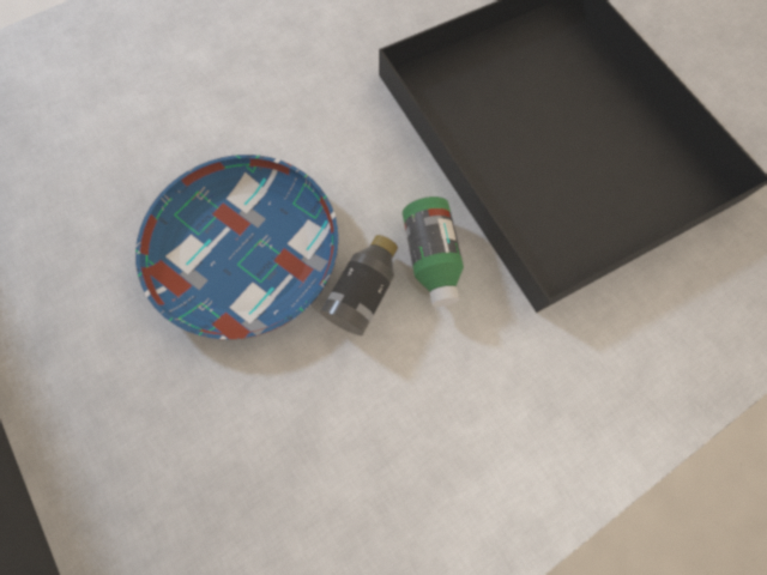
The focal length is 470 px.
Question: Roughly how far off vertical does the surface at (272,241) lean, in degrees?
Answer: 90

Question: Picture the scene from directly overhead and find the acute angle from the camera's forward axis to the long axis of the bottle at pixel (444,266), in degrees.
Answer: 11

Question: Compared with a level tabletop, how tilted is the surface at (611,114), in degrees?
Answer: 0

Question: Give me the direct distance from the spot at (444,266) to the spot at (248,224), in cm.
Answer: 24.3

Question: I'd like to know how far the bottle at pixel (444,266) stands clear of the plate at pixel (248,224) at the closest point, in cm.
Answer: 7.6

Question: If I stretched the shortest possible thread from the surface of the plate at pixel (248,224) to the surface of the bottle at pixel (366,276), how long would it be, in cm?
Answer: 1.0

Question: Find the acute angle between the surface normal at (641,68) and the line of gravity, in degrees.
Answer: 90

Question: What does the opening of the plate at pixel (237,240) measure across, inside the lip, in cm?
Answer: 21.8

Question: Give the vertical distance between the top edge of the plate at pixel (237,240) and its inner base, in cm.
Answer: 2.7

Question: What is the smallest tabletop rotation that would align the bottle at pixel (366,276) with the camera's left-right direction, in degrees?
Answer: 63

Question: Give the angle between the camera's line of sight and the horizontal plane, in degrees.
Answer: 71

